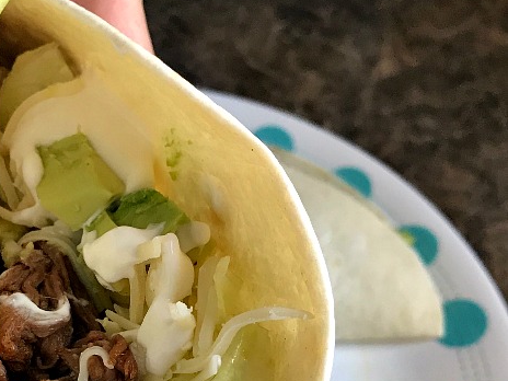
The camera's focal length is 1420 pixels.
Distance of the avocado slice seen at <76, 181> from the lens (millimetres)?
256 millimetres, roughly.
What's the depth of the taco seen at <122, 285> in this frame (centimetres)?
It's 25.3 centimetres away.
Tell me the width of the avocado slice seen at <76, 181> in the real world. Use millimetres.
Looks like 15 millimetres.
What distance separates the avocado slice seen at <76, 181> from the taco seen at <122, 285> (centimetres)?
roughly 2.0 centimetres
